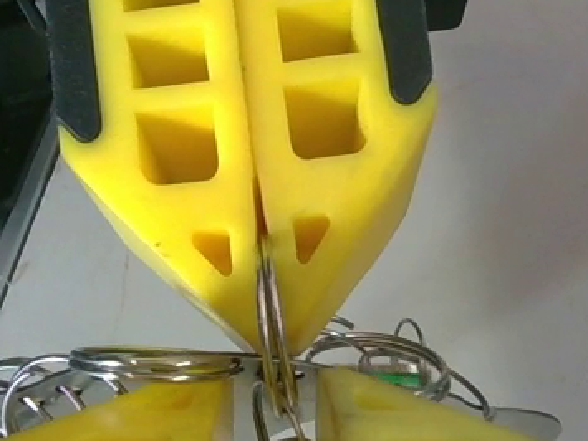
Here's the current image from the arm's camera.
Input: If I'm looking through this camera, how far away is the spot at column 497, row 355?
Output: Roughly 340 mm from the viewpoint.
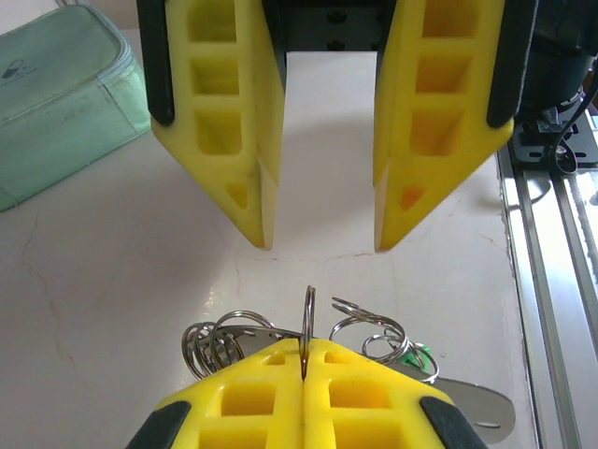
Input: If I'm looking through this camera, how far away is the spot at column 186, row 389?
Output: Roughly 70 mm from the viewpoint.
